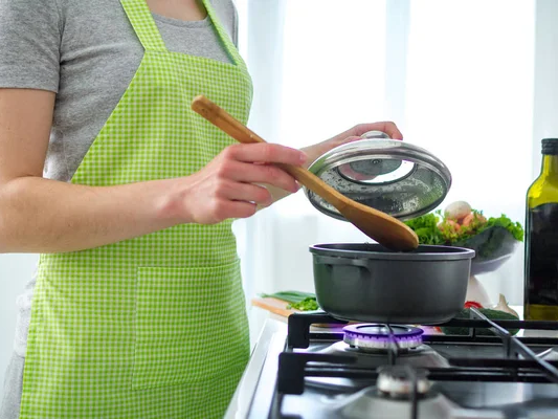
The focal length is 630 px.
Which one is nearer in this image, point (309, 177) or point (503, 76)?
point (309, 177)

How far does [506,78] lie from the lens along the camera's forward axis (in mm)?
2668

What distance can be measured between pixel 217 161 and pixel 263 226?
1.90m

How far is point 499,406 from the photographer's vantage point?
23.4 inches

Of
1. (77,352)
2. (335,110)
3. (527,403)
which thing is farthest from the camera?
(335,110)

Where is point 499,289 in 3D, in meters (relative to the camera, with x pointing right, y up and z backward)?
(0.92, -0.34, -2.67)

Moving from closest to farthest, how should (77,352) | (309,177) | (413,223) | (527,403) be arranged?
(527,403) → (309,177) → (77,352) → (413,223)

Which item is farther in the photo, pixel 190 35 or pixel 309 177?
pixel 190 35

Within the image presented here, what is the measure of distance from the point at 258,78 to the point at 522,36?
3.68 ft

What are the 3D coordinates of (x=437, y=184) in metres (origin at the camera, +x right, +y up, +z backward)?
(0.22, 0.03, -0.87)

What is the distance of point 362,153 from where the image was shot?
80cm

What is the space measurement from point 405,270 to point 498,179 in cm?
209

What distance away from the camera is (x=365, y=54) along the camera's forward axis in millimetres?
2648

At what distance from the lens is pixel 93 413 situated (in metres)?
0.85

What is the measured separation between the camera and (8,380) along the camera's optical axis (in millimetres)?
911

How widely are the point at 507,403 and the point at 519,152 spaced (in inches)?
88.2

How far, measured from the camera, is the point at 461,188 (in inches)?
105

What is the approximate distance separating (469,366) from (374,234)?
0.75ft

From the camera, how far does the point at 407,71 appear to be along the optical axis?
266 centimetres

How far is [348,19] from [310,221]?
33.5 inches

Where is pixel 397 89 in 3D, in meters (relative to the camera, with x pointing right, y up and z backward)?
(0.49, 0.50, -2.66)

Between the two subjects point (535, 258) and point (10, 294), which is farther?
point (10, 294)

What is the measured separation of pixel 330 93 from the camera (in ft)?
8.65
